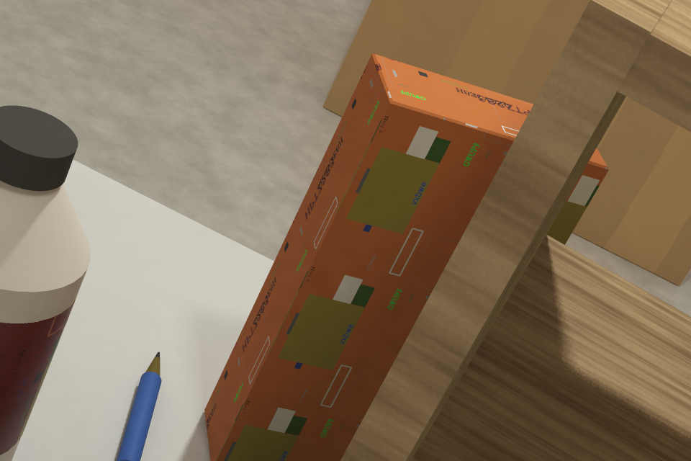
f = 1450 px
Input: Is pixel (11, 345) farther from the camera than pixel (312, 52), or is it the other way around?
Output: pixel (312, 52)
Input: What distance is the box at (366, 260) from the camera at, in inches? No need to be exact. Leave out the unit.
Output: 21
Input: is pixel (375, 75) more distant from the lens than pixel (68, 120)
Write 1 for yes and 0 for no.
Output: 0
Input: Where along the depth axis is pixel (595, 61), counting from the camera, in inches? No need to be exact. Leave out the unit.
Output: 10
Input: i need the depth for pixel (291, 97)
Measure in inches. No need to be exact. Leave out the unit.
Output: 105
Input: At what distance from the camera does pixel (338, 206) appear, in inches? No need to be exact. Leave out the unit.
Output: 20
